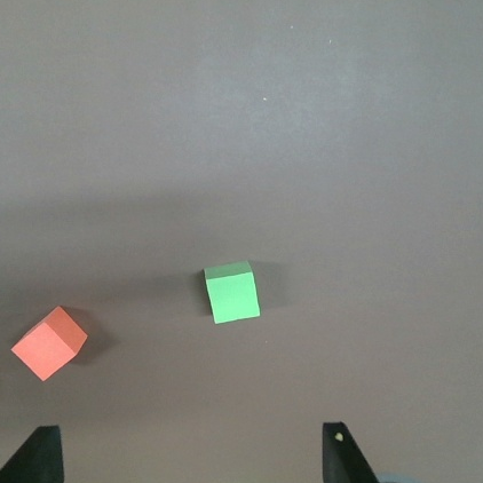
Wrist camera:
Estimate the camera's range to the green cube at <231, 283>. 55.1 centimeters
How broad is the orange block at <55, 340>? 7.9 centimeters
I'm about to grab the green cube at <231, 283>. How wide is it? 5.8 centimeters
